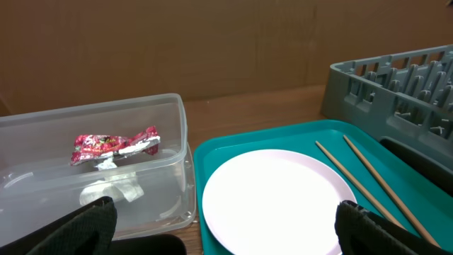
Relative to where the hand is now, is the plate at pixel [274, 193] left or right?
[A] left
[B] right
B
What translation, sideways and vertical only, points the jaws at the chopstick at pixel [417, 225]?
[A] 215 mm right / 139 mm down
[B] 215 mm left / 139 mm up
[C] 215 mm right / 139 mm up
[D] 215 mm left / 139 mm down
A
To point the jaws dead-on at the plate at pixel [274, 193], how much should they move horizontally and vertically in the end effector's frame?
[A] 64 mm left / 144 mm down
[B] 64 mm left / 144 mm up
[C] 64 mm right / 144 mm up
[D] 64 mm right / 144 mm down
D
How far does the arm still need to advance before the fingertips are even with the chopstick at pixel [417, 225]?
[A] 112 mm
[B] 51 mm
A
